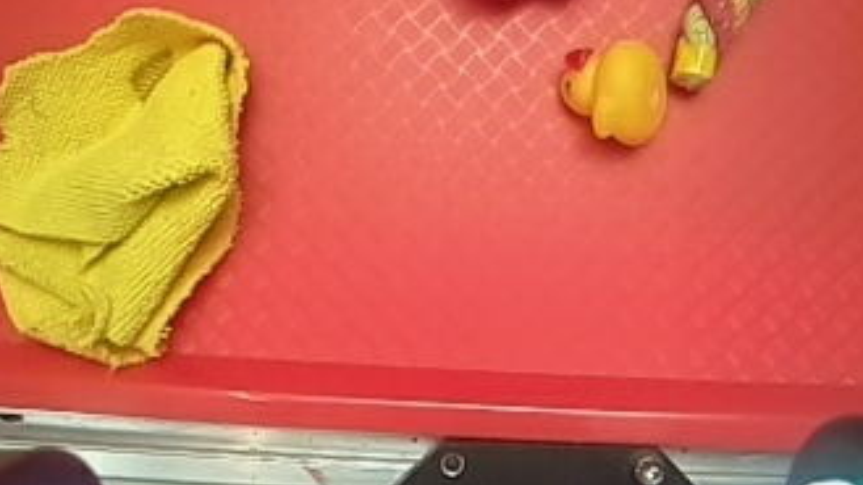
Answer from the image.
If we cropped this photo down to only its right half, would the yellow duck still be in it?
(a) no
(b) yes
b

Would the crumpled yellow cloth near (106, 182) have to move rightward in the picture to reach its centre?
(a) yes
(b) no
a

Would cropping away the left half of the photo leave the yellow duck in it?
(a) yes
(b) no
a

